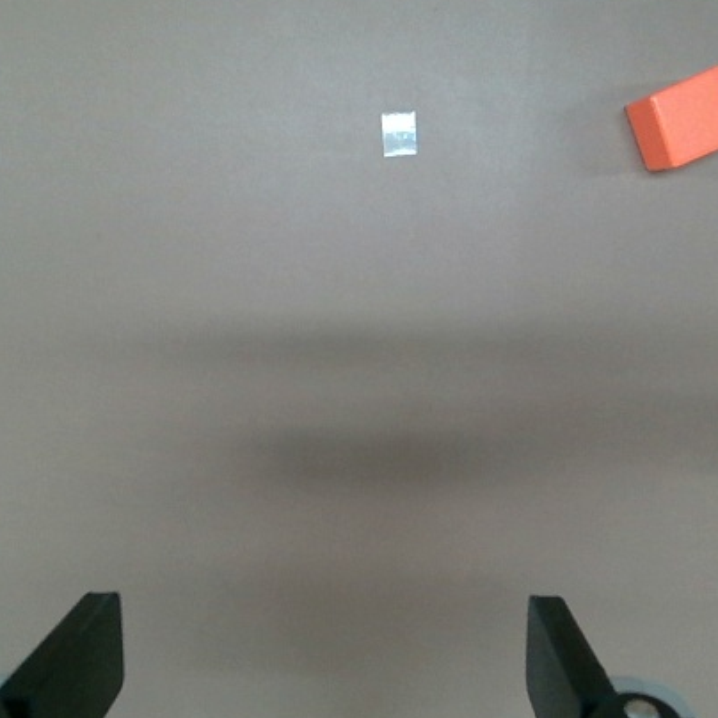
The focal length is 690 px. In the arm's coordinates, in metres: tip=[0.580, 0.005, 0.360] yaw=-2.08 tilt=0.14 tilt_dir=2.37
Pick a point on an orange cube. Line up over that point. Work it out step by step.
Orange cube: pixel (690, 119)
Spot straight below the gripper: (373, 323)
Gap right in the picture ≈ 0.210 m
Gap up in the picture ≈ 0.139 m
Picture right, in the arm's axes = (cos(yaw), sin(yaw)) = (cos(-2.08), sin(-2.08)) = (-0.487, -0.873)
Picture up, in the arm's axes = (-sin(yaw), cos(yaw)) = (0.873, -0.487)
Move = gap right * picture right + gap up * picture up = 0.210 * (-0.487, -0.873) + 0.139 * (0.873, -0.487) = (0.019, -0.251) m
New position = tip + move = (0.580, 0.005) + (0.019, -0.251) = (0.599, -0.246) m
Length of the move = sqrt(0.019^2 + (-0.251)^2) = 0.252 m
Lined up before moving (within 0.02 m)? 0.252 >= 0.02, so no
